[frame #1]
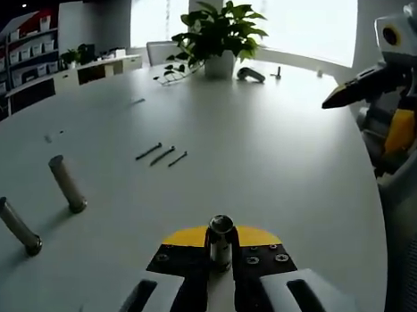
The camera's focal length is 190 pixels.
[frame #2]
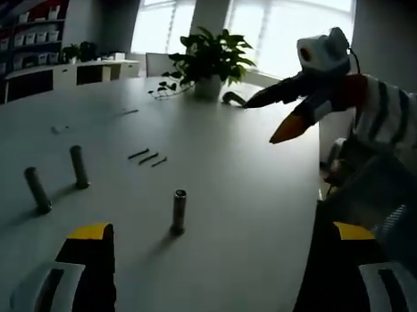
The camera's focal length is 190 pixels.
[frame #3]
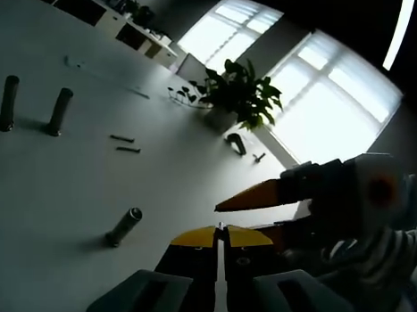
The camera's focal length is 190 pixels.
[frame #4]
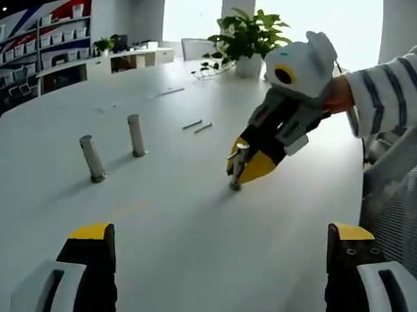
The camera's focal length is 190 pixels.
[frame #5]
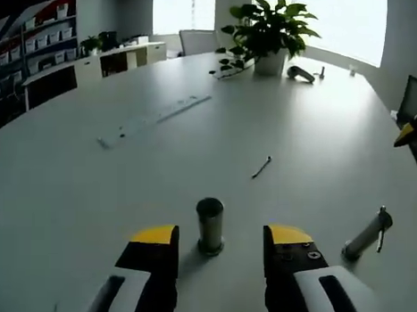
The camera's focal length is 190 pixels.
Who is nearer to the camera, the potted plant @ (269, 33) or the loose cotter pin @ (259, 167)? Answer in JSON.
{"estimate": "loose cotter pin"}
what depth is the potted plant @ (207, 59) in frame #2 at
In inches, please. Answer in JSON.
{"estimate_in": 30.9}
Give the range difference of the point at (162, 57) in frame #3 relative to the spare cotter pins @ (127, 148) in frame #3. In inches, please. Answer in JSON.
{"estimate_in": 99.5}
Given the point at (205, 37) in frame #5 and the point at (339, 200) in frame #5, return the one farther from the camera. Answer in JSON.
{"estimate": "point at (205, 37) in frame #5"}
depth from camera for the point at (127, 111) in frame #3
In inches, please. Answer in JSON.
{"estimate_in": 15.6}
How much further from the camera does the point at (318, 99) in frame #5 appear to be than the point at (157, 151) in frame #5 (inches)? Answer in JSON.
{"estimate_in": 8.5}
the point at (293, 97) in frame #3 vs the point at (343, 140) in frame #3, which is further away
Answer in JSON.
{"estimate": "point at (293, 97) in frame #3"}
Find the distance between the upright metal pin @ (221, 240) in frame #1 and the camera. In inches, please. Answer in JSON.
{"estimate_in": 4.2}
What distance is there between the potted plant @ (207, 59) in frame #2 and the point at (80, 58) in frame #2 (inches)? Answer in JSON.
{"estimate_in": 127.1}
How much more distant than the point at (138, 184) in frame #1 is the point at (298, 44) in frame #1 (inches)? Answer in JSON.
{"estimate_in": 61.8}
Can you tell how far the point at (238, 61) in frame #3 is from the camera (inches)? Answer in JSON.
{"estimate_in": 108.6}
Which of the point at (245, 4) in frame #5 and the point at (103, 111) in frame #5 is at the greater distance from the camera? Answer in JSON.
{"estimate": "point at (245, 4) in frame #5"}
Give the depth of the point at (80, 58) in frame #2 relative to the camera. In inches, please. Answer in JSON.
{"estimate_in": 100.1}
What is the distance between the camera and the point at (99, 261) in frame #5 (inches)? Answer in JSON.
{"estimate_in": 5.7}
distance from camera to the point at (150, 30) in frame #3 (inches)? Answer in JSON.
{"estimate_in": 114.2}
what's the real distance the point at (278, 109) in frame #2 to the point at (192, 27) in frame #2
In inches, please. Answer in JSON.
{"estimate_in": 95.5}
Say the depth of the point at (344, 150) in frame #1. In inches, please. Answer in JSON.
{"estimate_in": 11.4}
